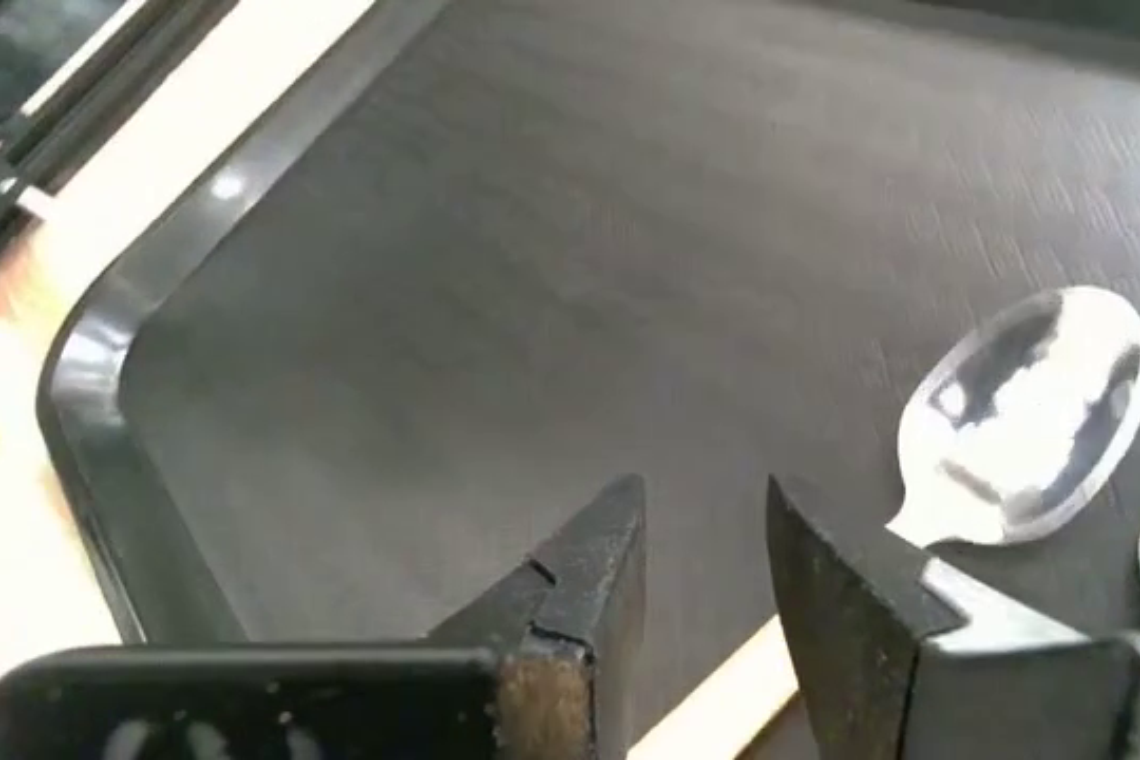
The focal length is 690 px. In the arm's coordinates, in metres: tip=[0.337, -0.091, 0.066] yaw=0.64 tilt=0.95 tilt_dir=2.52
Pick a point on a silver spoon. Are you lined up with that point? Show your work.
Silver spoon: at (1027, 412)
Going straight down, the gripper lands at: (813, 596)
Error right in the image ≈ 0.056 m
Error up in the image ≈ 0.035 m
Image right, in the arm's axes = (cos(yaw), sin(yaw)) = (cos(0.64), sin(0.64)) = (0.802, 0.597)
Image up, in the arm's axes = (-sin(yaw), cos(yaw)) = (-0.597, 0.802)
Move = error right × image right + error up × image up = 0.056 × (0.802, 0.597) + 0.035 × (-0.597, 0.802) = (0.024, 0.062) m
Target = tip + move = (0.337, -0.091) + (0.024, 0.062) = (0.361, -0.029) m
Distance to move = √(0.024² + 0.062²) = 0.066 m
Lined up (within 0.02 m)? 0.066 ≥ 0.02, so no
